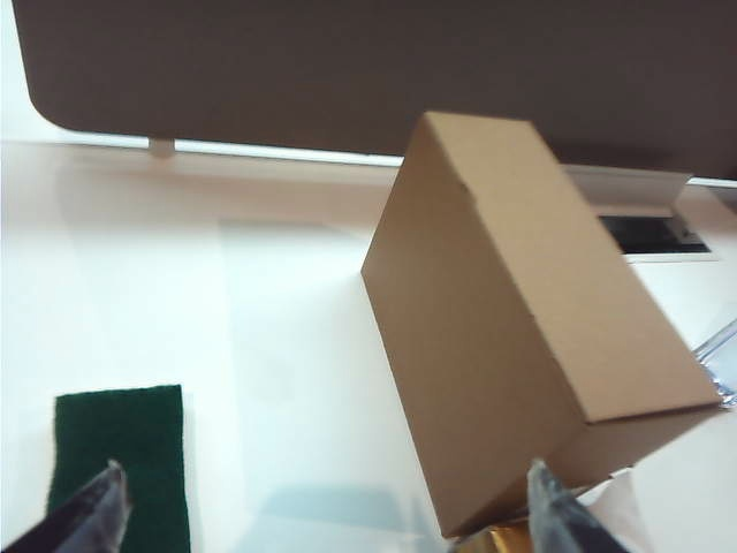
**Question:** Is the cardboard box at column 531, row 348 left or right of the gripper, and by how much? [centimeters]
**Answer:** 8.3 cm to the right

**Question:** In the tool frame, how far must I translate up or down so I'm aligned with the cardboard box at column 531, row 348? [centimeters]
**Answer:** 7.5 cm down

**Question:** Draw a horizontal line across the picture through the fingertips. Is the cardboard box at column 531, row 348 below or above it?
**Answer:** above

